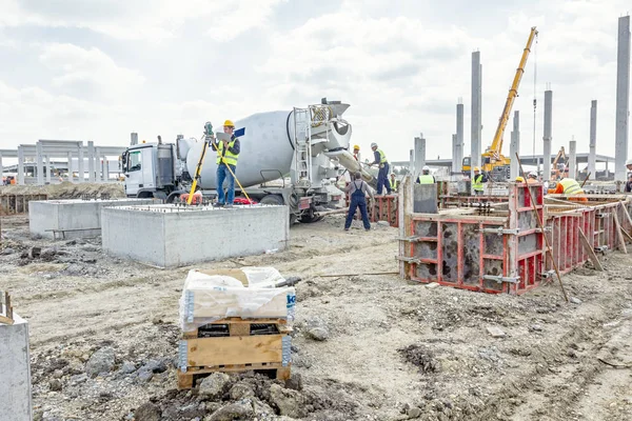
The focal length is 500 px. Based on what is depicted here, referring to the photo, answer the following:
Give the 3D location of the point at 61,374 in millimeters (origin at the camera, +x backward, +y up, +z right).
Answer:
(-4395, -1442, -2239)

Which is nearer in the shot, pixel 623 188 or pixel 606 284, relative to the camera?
pixel 606 284

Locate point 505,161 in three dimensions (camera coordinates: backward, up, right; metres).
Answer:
(-33.00, 3.24, 12.50)

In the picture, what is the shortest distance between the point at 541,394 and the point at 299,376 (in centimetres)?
218

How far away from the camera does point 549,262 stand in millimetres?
8141

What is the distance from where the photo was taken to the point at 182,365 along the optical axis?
3.79 m

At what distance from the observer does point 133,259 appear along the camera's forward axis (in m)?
10.0

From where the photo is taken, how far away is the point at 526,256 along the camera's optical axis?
7.32 metres

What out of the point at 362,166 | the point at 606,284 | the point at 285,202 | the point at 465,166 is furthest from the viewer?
the point at 465,166

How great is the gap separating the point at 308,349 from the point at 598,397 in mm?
2690

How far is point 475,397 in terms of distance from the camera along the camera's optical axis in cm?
423

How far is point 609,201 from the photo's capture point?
12172 mm

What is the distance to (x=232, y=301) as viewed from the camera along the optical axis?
12.9 ft

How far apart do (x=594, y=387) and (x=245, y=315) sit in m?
3.32

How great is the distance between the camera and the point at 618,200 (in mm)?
12062

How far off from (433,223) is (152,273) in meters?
5.04

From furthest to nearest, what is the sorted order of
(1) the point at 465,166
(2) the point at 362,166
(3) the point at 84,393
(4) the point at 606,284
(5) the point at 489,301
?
(1) the point at 465,166 > (2) the point at 362,166 > (4) the point at 606,284 > (5) the point at 489,301 > (3) the point at 84,393

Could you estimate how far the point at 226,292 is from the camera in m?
3.92

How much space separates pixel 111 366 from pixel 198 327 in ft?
3.96

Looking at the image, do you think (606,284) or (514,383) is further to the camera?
(606,284)

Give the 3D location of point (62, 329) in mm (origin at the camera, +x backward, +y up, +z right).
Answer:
(-5957, -1427, -3023)

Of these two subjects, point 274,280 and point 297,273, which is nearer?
point 274,280

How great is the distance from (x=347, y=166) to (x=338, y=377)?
12.0m
